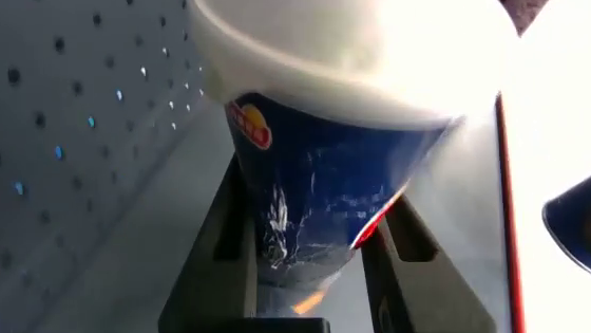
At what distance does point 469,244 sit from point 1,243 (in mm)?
303

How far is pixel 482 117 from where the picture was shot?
0.38 meters

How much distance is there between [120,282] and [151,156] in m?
0.10

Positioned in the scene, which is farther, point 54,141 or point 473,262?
point 473,262

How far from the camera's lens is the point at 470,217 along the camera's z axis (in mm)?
291

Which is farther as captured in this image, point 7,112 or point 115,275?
point 115,275

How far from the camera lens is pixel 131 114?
0.778 feet

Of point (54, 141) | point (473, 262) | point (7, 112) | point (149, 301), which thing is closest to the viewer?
point (7, 112)

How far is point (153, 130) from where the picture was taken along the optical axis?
10.68 inches

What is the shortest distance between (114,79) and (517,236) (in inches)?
12.77

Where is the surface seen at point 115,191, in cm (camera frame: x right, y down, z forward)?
(-13.1, 1.9, 24.3)

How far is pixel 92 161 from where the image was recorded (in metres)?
0.21

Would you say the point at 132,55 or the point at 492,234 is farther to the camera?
the point at 492,234

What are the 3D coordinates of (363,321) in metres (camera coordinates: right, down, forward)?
(0.044, 0.102, 0.228)

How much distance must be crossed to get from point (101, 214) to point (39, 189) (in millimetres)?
62

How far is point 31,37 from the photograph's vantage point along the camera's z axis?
0.479ft

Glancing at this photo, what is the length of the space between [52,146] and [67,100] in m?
0.03

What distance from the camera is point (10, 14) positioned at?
0.13m

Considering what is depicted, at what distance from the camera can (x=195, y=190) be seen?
0.906 feet

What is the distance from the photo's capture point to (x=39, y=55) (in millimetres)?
153

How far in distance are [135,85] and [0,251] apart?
0.12 metres

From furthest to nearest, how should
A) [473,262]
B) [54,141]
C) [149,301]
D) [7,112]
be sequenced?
[473,262]
[149,301]
[54,141]
[7,112]

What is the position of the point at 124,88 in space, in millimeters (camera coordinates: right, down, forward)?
(-113, -51, 221)
